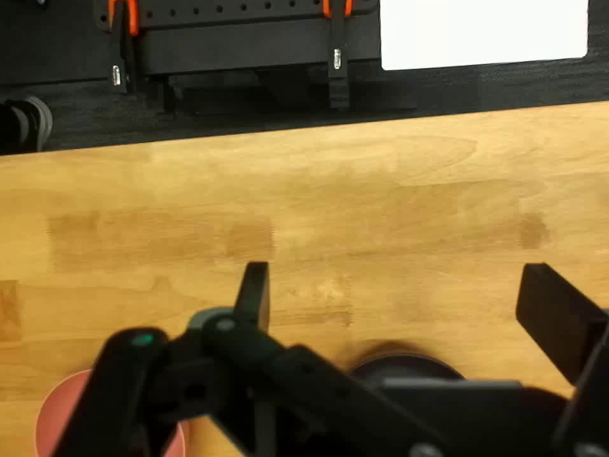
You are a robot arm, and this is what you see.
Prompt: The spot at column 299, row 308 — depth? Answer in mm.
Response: Around 530mm

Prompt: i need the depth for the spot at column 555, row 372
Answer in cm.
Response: Around 50.4cm

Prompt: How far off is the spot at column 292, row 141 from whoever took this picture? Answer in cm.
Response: Around 51.5cm

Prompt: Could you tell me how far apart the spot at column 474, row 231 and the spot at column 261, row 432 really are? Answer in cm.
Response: Around 44.7cm

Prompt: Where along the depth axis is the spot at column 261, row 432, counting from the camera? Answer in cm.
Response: Around 9.8cm

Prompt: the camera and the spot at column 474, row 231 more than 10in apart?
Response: Yes

